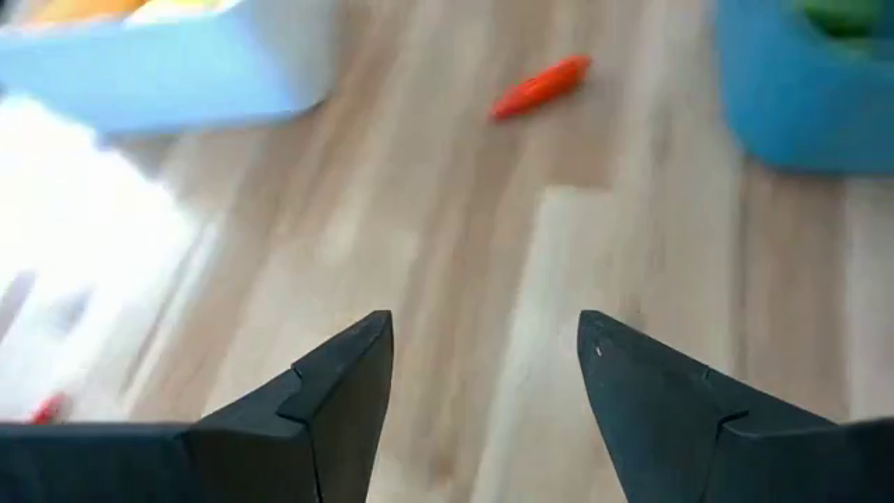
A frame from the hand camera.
To be in line with the blue bin at (805, 90), the fingertips should slide 116mm to the right.
The blue bin at (805, 90) lies ahead of the gripper tips, along the gripper axis, by 74mm.
